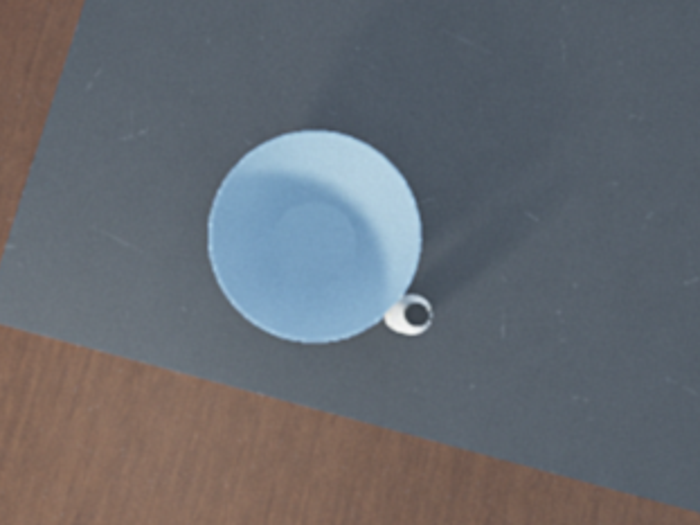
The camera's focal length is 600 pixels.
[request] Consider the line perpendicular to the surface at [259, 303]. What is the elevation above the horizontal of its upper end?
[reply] about 27 degrees
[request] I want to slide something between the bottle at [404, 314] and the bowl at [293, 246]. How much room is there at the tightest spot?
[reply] about 1.2 centimeters
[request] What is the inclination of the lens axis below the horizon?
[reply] about 84 degrees
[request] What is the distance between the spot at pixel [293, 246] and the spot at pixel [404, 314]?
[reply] about 19.1 centimeters
